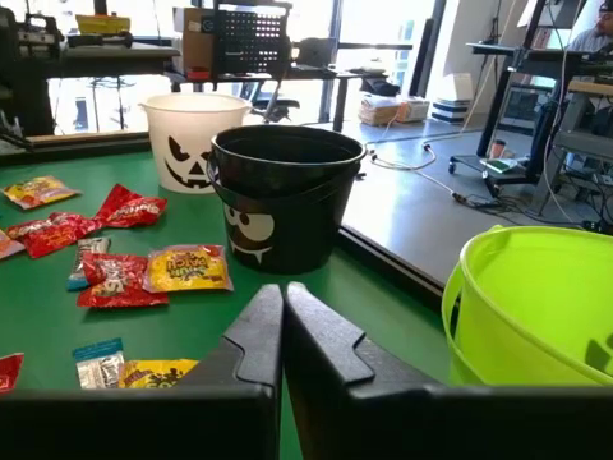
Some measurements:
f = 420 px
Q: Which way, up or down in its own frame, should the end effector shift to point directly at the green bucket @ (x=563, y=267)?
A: down
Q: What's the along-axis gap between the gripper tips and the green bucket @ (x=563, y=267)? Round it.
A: 13 cm
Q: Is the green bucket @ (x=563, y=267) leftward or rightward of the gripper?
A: right
